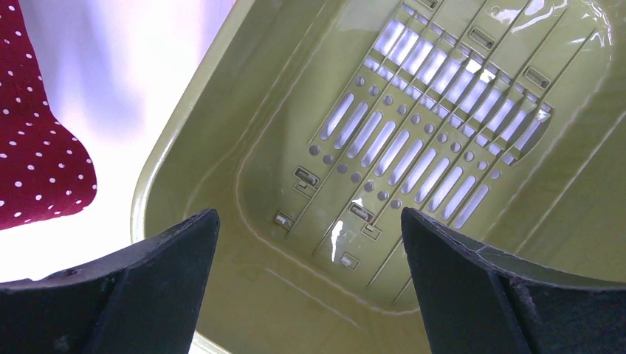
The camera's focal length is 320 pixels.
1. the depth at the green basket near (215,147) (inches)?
8.8 inches
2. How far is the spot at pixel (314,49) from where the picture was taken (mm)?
296 millimetres
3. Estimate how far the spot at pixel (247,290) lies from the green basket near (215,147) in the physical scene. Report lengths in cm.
10.6 centimetres
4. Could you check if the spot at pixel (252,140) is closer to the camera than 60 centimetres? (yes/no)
yes
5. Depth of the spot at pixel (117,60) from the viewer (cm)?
31.2 centimetres
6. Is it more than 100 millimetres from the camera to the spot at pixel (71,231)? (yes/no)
yes
